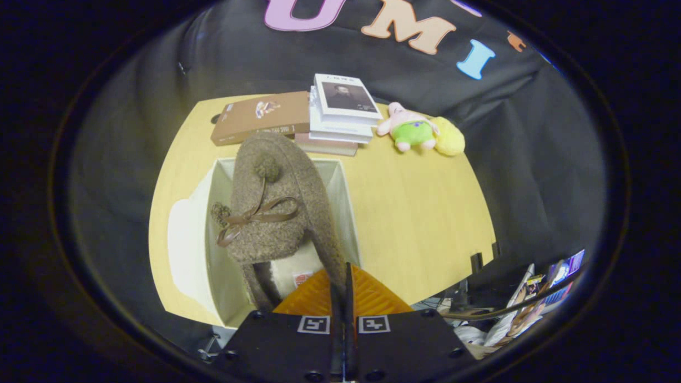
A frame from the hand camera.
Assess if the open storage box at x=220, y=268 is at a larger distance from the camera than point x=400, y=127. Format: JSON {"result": false}
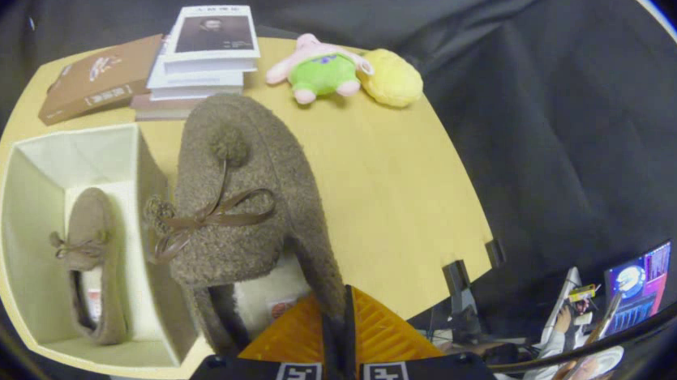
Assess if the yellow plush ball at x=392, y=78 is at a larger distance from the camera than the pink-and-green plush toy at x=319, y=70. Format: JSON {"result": true}
